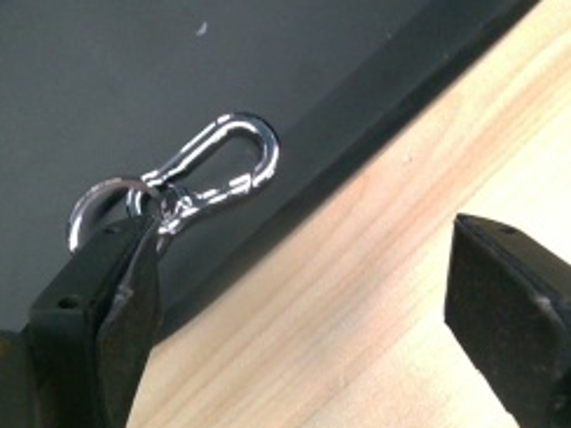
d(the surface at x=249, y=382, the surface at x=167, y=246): 5 centimeters.
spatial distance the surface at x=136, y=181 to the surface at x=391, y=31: 9 centimeters.
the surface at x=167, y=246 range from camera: 15 centimeters.
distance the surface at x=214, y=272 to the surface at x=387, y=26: 9 centimeters.
